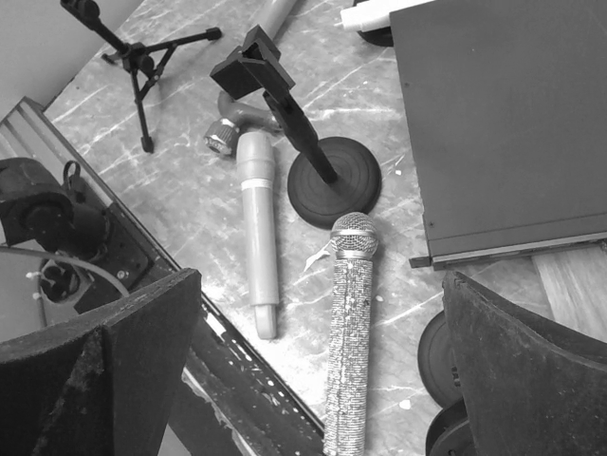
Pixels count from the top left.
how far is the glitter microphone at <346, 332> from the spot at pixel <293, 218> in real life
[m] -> 0.154 m
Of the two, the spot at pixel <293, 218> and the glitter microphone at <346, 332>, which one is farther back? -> the spot at pixel <293, 218>
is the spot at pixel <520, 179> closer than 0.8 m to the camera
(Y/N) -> Y
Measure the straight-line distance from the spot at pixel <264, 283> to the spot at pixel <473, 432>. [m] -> 0.350 m
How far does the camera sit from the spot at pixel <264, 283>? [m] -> 0.449 m
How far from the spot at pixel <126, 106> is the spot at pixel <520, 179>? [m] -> 0.543 m
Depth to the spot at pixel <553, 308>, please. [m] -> 0.365 m
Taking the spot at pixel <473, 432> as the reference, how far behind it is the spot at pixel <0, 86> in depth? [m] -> 0.552 m
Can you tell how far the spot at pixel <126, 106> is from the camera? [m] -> 0.623 m
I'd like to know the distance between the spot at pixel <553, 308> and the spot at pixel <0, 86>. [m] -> 0.812 m
